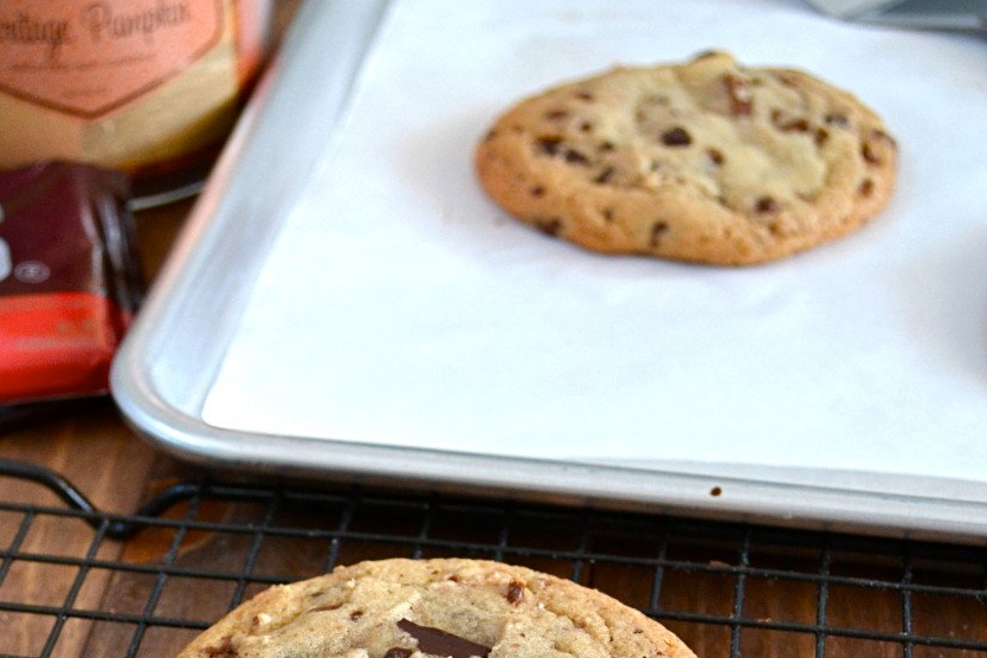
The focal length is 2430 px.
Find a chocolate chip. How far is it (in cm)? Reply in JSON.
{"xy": [443, 643], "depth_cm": 43.1}
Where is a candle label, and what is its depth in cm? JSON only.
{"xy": [77, 7], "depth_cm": 57.4}
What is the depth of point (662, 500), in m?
0.48
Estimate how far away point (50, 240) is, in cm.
56.1
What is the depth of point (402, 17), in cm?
67.6
